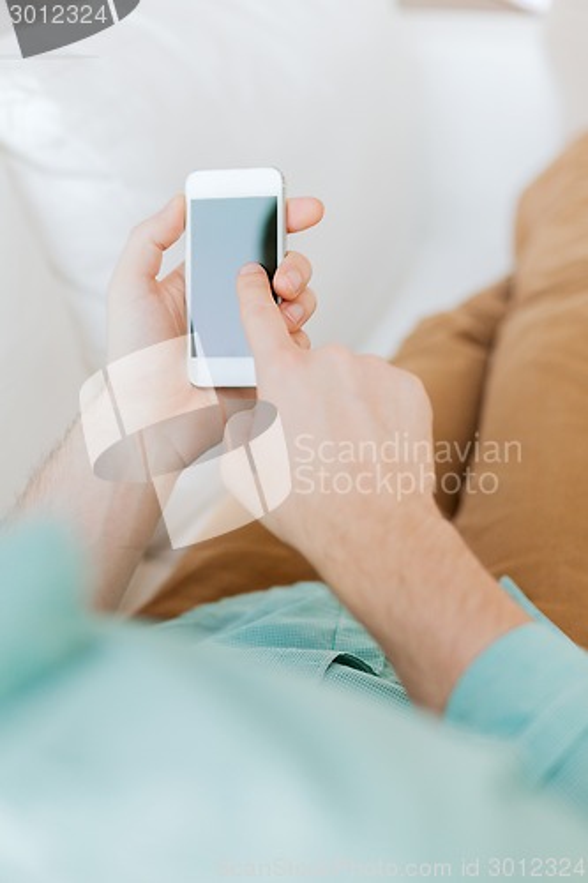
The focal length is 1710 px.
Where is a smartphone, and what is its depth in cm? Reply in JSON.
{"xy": [218, 262], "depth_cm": 95.9}
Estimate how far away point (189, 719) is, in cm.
50.0
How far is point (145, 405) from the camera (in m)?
0.96
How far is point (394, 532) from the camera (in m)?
0.73
